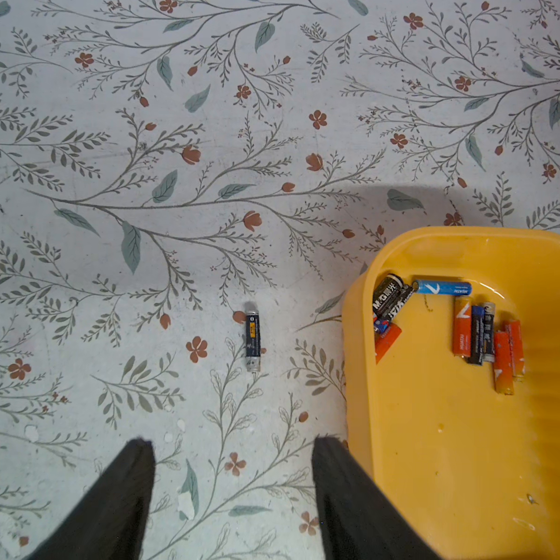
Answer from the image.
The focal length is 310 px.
Give the along-axis distance from the fingertip plane to the blue battery located at (423, 286).
A: 223 millimeters B: 147 millimeters C: 338 millimeters
B: 147 millimeters
Should the end effector go left or right so it's aligned with the blue battery located at (423, 286)?
A: right B: left
A: right
What is the forward (approach-axis) distance from the jaw tips to the orange battery located at (503, 380)?
A: 52 millimeters B: 109 millimeters C: 25 millimeters
B: 109 millimeters
Is the dark battery located at (475, 358) positioned less than 95 millimeters from the arm's fingertips?
A: No B: Yes
A: No
Relative to where the hand is now, is the orange battery located at (503, 380) left or right?
A: left B: right
B: right
